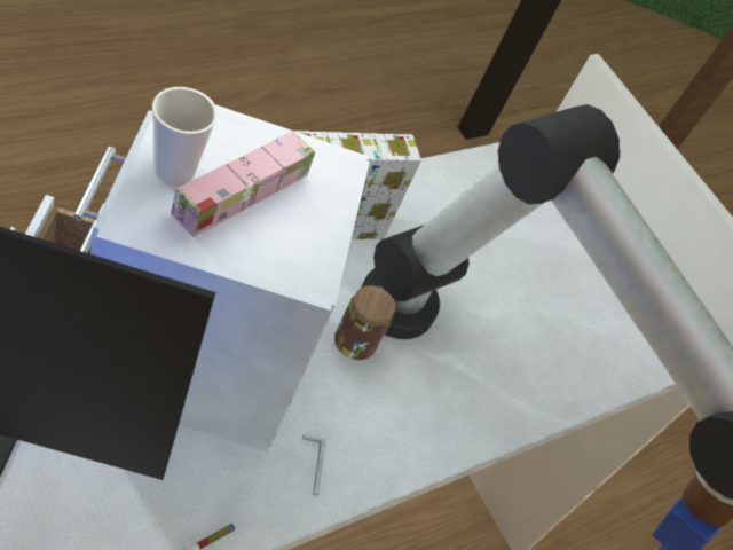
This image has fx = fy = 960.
Query: How far into the scene is the cup seen at 176,144, counting from the camera? [m] No need to be exact.
Result: 1.1 meters
Query: Which is nearest the camera out of the box seen at 242,183 and the jar seen at 364,322?
Result: The box
Query: What's the range from the camera to the hex key seen at 320,461? [m] No need to be exact.
Result: 1.3 meters
Query: camera to the spot at pixel 452,177 distance pls
[m] No need to be exact.
Result: 1.8 meters
Query: Does the camera see the spot at pixel 212,138 from a shorter distance than the spot at pixel 80,237?
Result: Yes
